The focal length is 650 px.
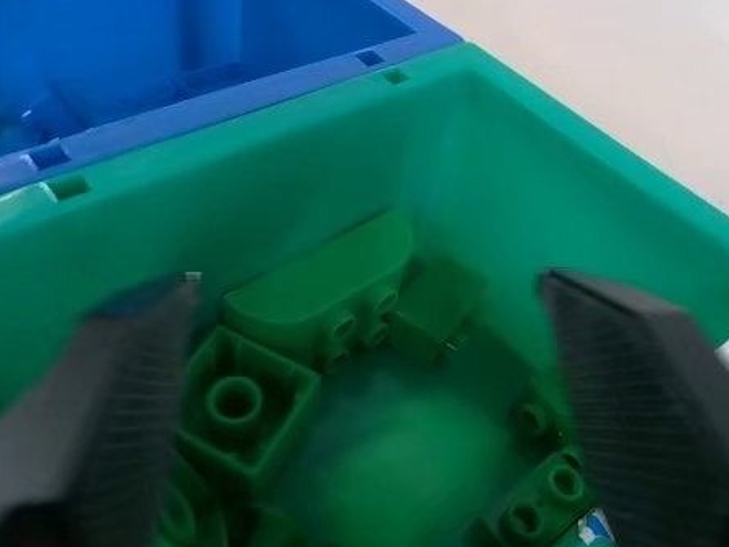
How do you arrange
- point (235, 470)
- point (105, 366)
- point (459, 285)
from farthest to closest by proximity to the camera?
point (459, 285)
point (235, 470)
point (105, 366)

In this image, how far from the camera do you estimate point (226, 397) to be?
158 millimetres

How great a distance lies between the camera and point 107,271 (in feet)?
0.44

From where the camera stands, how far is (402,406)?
18.7 cm

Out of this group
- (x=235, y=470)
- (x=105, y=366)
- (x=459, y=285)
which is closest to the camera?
(x=105, y=366)

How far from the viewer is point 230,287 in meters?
0.17

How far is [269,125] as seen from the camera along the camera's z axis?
149 millimetres

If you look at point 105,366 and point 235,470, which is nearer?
point 105,366

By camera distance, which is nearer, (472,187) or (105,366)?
(105,366)

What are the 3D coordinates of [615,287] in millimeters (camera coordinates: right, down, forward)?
(34, 2, 89)

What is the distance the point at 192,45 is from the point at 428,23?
109mm

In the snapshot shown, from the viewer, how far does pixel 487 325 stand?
0.670 ft

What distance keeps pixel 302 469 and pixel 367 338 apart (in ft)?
0.14

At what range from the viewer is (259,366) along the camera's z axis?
0.17m

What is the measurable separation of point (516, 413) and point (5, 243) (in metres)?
0.14

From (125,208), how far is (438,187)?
0.10m

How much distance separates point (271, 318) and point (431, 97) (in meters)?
0.07

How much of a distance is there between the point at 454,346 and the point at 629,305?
119 mm

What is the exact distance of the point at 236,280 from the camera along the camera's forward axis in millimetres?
169

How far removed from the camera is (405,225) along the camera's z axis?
0.20 metres

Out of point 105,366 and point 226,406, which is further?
point 226,406

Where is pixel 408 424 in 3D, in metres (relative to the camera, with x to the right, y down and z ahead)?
(0.012, 0.042, 0.184)

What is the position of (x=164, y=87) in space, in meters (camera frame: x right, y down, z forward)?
(-0.081, -0.076, 0.256)
